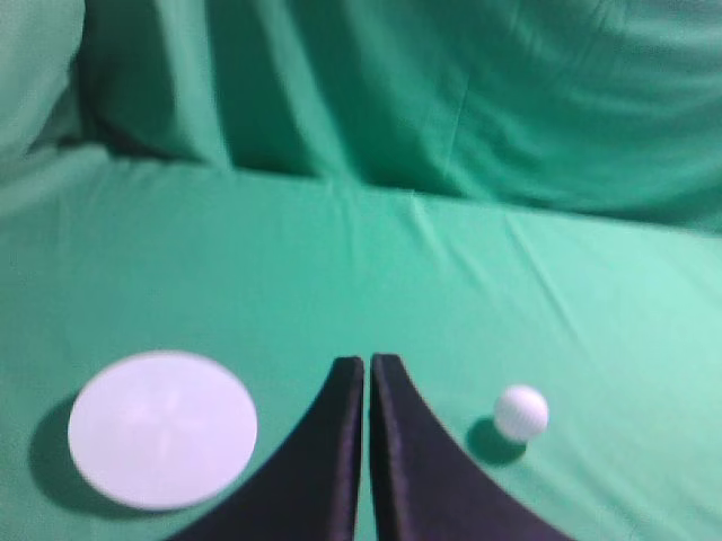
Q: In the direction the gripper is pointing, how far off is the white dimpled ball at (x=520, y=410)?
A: Approx. 23.8 centimeters.
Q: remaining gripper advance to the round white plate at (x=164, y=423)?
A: Approx. 20.4 centimeters.
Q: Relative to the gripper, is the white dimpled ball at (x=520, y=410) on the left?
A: No.
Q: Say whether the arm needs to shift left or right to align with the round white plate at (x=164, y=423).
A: Left.
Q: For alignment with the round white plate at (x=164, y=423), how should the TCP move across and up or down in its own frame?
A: Left by 13.4 centimeters, down by 16.7 centimeters.
